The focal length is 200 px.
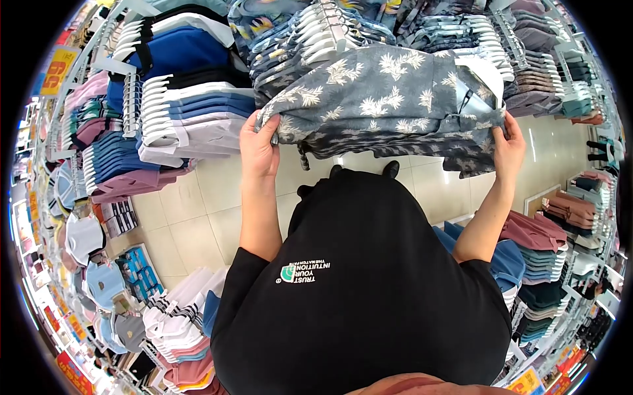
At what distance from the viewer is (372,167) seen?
1596mm

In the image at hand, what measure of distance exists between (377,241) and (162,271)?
8.343ft

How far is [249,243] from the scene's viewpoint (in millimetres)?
381

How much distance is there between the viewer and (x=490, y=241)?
317 mm

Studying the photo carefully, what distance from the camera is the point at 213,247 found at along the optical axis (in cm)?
178.2

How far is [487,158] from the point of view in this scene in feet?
1.14

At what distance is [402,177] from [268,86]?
1.30 metres

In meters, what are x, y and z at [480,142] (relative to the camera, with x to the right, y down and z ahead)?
(0.338, -0.136, 0.318)

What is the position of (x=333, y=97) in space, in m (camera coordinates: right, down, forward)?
(0.017, -0.166, 0.279)

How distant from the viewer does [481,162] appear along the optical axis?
1.244 ft

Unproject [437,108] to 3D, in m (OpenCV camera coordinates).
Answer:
(0.204, -0.173, 0.285)

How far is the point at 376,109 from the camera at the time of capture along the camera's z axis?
0.30 meters

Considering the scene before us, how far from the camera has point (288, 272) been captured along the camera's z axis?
25.4 centimetres

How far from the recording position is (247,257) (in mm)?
392

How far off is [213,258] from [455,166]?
210.5 cm

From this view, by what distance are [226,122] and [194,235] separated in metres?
1.81

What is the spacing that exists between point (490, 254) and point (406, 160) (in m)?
1.27

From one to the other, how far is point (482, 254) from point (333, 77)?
44.9cm
